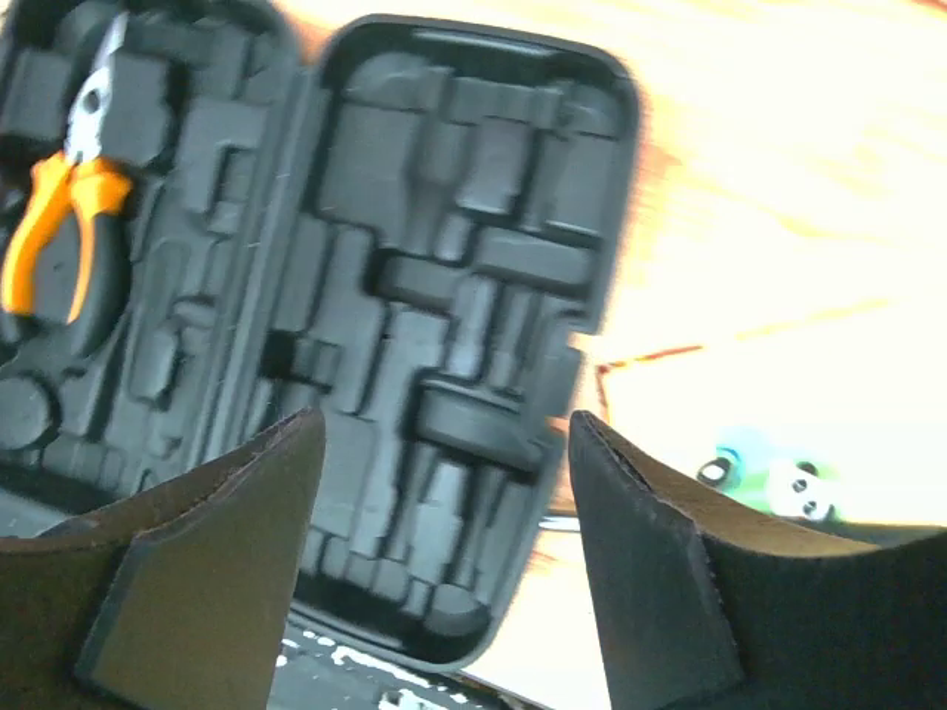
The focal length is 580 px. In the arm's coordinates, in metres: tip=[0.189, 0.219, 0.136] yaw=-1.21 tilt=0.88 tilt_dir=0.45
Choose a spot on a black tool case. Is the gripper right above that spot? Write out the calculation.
Black tool case: at (373, 232)
Spot straight below the gripper: (477, 400)
Error right in the picture ≈ -0.047 m
Error up in the picture ≈ 0.072 m
Picture right, in the arm's axes = (cos(yaw), sin(yaw)) = (cos(-1.21), sin(-1.21)) = (0.353, -0.936)
Picture up, in the arm's axes = (-sin(yaw), cos(yaw)) = (0.936, 0.353)
Move = error right × picture right + error up × picture up = -0.047 × (0.353, -0.936) + 0.072 × (0.936, 0.353) = (0.051, 0.069) m
New position = tip + move = (0.189, 0.219) + (0.051, 0.069) = (0.240, 0.288) m
Distance to move = √(0.051² + 0.069²) = 0.086 m
Lined up (within 0.02 m)? 0.086 ≥ 0.02, so no
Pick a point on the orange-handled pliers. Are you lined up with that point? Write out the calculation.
Orange-handled pliers: at (77, 178)
Spot straight below the gripper: (477, 400)
Error right in the picture ≈ -0.186 m
Error up in the picture ≈ 0.101 m
Picture right, in the arm's axes = (cos(yaw), sin(yaw)) = (cos(-1.21), sin(-1.21)) = (0.353, -0.936)
Picture up, in the arm's axes = (-sin(yaw), cos(yaw)) = (0.936, 0.353)
Move = error right × picture right + error up × picture up = -0.186 × (0.353, -0.936) + 0.101 × (0.936, 0.353) = (0.029, 0.210) m
New position = tip + move = (0.189, 0.219) + (0.029, 0.210) = (0.218, 0.429) m
Distance to move = √(0.029² + 0.210²) = 0.212 m
Lined up (within 0.02 m)? 0.212 ≥ 0.02, so no
